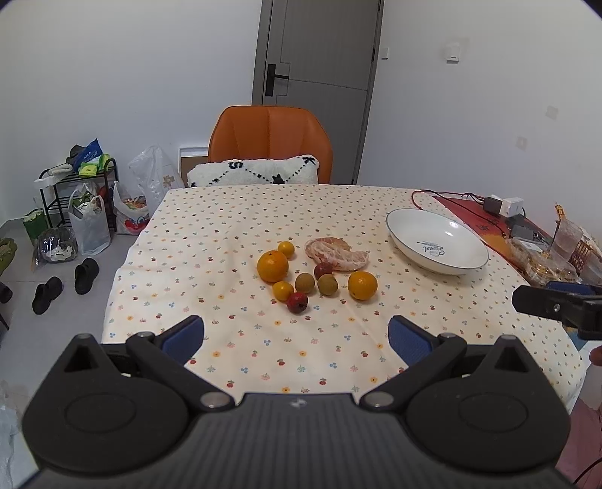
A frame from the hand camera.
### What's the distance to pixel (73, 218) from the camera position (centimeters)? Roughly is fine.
It's roughly 136cm from the lens.

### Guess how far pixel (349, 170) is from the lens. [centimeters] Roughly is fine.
Its depth is about 219cm.

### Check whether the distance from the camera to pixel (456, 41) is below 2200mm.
Yes.

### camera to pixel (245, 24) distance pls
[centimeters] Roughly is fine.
About 138cm.

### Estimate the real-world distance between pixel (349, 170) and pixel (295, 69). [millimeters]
About 923mm apart.

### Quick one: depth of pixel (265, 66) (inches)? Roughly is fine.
Somewhere near 62in.

